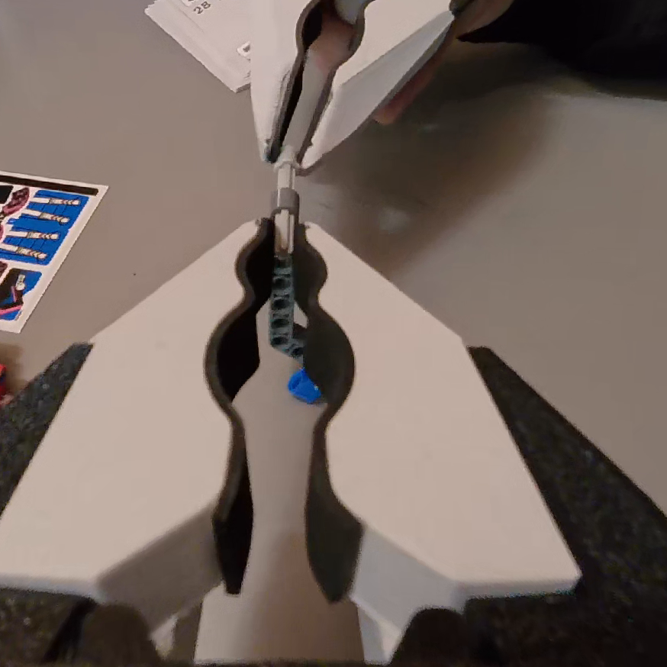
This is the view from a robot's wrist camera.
[request] Distance of pixel 350,92 from the lens?
[reply] 166 mm
[request] Please compare pixel 345,507 and pixel 347,107 and say which is nearer to the camera.
[reply] pixel 345,507
[request] Judging from the image, how far is pixel 345,507 from pixel 350,92?
[reply] 127 mm
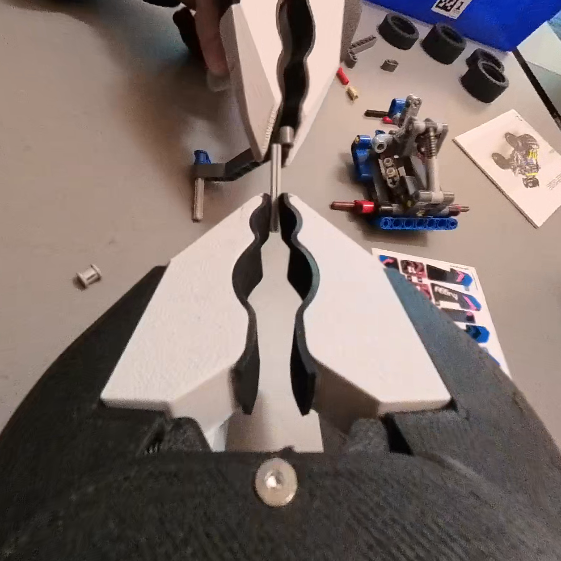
[request] Distance of pixel 341,183 from the lens?
[reply] 242 mm
[request] Please compare pixel 166,70 and pixel 422,534 and say which is nearer to the camera.
[reply] pixel 422,534
[request] Judging from the image, how far is pixel 154,351 from pixel 202,422?
[reply] 17 mm
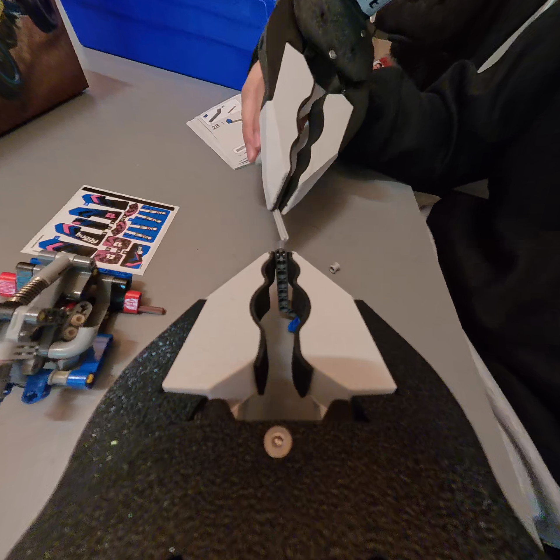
[request] Distance of pixel 509,263 from the lens?
[reply] 241 mm
[request] Please compare pixel 363,365 and pixel 159,274 and say which is nearer to the camera.
[reply] pixel 363,365
[request] Judging from the image, how far is pixel 38,395 from pixel 488,244?
[reply] 404 mm
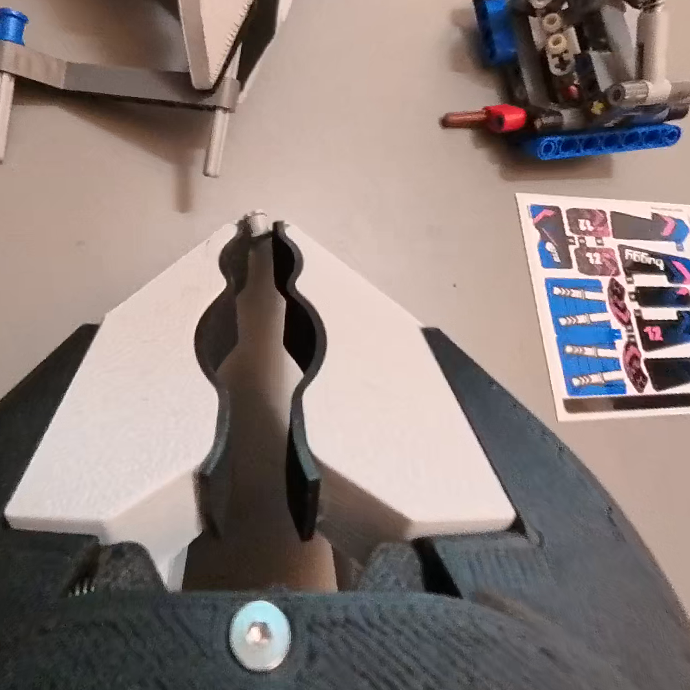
[request] Distance of pixel 299,292 from the lens?
[reply] 102 mm
[request] Please compare pixel 35,400 and pixel 111,651 and say which is nearer to the camera.
[reply] pixel 111,651
[request] Judging from the image, how far is pixel 299,292 from pixel 35,400?
[reply] 51 mm
